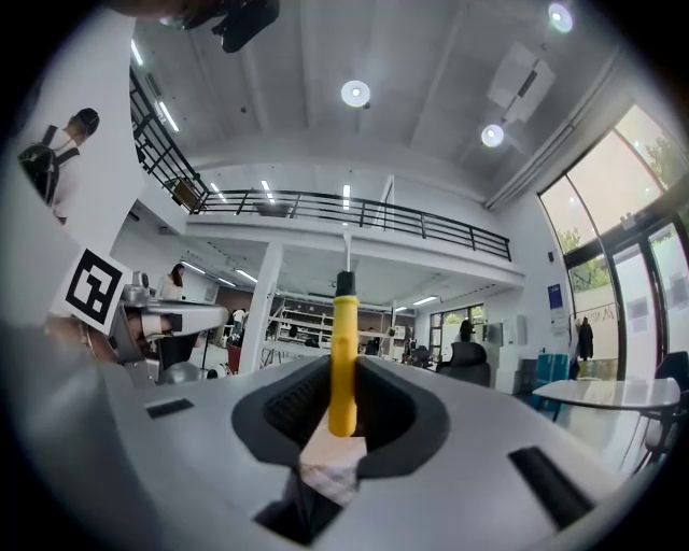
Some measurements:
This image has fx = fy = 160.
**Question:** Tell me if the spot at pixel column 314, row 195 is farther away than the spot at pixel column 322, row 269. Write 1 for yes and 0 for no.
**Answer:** 0

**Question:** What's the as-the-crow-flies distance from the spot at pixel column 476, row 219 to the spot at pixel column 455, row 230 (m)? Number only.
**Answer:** 1.21

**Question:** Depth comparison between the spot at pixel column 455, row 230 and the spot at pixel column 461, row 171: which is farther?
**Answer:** spot at pixel column 461, row 171

